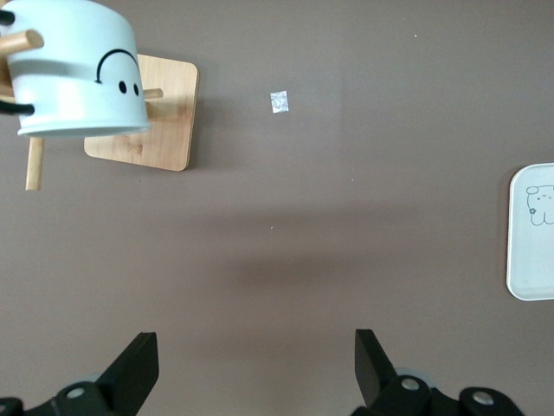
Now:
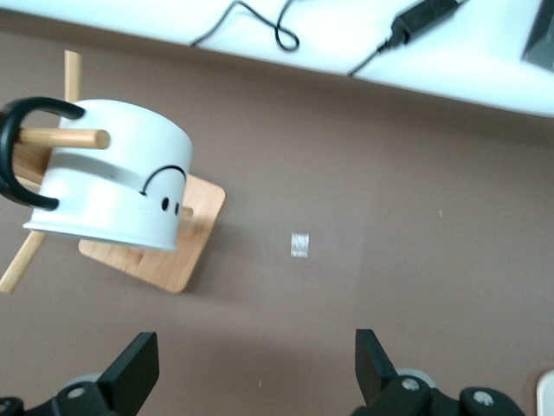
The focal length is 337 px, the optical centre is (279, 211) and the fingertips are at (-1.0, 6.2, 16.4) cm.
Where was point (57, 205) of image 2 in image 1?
[34, 109]
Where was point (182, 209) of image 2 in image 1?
[147, 90]
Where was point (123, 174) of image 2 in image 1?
[74, 68]
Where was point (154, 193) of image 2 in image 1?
[108, 79]
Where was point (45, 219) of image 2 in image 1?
[30, 123]
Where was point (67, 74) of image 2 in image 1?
out of view
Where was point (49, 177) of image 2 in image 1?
[16, 86]
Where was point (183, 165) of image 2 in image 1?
[126, 47]
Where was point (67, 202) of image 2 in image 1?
[41, 104]
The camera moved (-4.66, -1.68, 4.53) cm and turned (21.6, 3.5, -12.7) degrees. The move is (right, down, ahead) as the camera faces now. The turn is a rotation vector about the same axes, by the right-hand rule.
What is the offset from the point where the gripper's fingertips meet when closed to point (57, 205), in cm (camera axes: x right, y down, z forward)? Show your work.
Match in image 1: (34, 109)
Lens distortion: small
Corrected for the turn = (34, 109) rotated by (-21.6, -3.5, 12.7) degrees = (34, 185)
Parallax in x = 34 − 57 = -23 px
Pixels from centre = 34 − 279 = -245 px
Depth = (focal length × move right − pixels from centre × move ahead) ÷ parallax = (337 × (-4.66) − (-245) × 4.53) ÷ (-23) = (-1570.42 − (-1109.85)) ÷ (-23) = -460.57 ÷ (-23) = 20.0 cm
Right of the camera ≈ -13.4 cm
Down from the camera ≈ -0.4 cm
From the fingertips = (right, down, depth) − fingertips = (-13.4, -0.4, 20.0) − (-1.0, 6.2, 16.4) = (-12.4, -6.6, 3.6) cm
Would closing now pinch that exact spot? no
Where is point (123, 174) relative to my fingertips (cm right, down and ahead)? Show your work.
Match in image 1: (74, 68)
Lens distortion: small
Corrected for the turn = (74, 68) rotated by (-21.6, -3.5, 12.7) degrees = (89, 160)
Parallax in x = 89 − 123 = -34 px
Pixels from centre = 89 − 279 = -190 px
Depth = (focal length × move right − pixels from centre × move ahead) ÷ parallax = (337 × (-4.66) − (-190) × 4.53) ÷ (-34) = (-1570.42 − (-860.7)) ÷ (-34) = -709.72 ÷ (-34) = 20.9 cm
Right of the camera = (x − centre x) × depth ÷ focal length = (123 − 279) × 20.9 ÷ 337 = -9.7 cm
Down from the camera = (y − centre y) × depth ÷ focal length = (174 − 211) × 20.9 ÷ 337 = -2.3 cm
From the fingertips = (right, down, depth) − fingertips = (-9.7, -2.3, 20.9) − (-1.0, 6.2, 16.4) = (-8.7, -8.5, 4.5) cm
Would closing now pinch that exact spot? no
